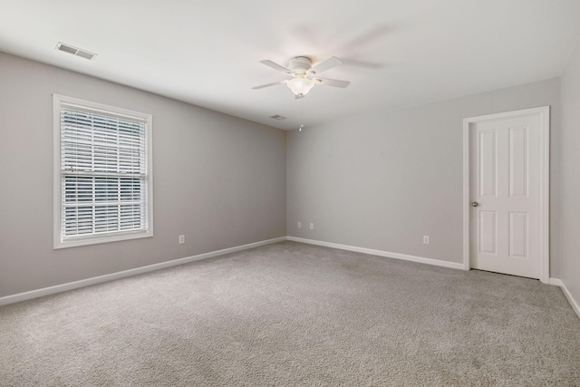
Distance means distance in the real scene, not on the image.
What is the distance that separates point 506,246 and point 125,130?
5.18 metres

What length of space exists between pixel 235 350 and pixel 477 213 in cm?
360

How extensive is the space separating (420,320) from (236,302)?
1712 millimetres

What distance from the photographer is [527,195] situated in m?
3.41

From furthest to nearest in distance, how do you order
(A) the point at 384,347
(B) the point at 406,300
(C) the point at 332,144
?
1. (C) the point at 332,144
2. (B) the point at 406,300
3. (A) the point at 384,347

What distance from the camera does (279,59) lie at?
9.01 ft

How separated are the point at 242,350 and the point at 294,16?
2481 millimetres

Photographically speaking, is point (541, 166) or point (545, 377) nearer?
point (545, 377)

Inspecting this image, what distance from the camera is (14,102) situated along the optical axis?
2717 mm

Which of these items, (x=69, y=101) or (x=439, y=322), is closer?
(x=439, y=322)

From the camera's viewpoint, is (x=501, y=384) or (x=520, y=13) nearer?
(x=501, y=384)

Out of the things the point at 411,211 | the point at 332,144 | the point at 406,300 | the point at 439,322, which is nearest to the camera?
the point at 439,322

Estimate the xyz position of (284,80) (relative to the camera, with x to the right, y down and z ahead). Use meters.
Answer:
(-0.07, -1.29, 3.12)

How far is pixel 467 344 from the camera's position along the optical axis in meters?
1.97

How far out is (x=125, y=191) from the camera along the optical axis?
3578mm

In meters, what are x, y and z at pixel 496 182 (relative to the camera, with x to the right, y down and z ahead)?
(2.72, -0.14, 3.63)

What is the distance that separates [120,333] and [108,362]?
15.2 inches

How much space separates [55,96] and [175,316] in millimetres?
2657

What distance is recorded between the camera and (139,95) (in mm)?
3641

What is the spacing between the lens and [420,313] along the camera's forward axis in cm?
249

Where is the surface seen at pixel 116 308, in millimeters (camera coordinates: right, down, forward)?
(-1644, 1090, 2604)

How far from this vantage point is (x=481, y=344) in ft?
6.46

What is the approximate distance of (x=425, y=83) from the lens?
337 cm
